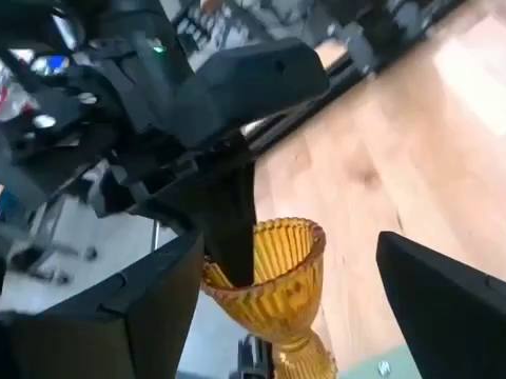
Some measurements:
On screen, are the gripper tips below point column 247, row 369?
No.

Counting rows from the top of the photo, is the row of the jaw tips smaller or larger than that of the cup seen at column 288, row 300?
Smaller.

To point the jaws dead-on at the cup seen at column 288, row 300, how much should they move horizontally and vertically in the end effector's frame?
0.2 centimetres to the right, 5.8 centimetres down.

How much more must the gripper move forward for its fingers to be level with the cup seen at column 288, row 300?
About 4.4 centimetres.

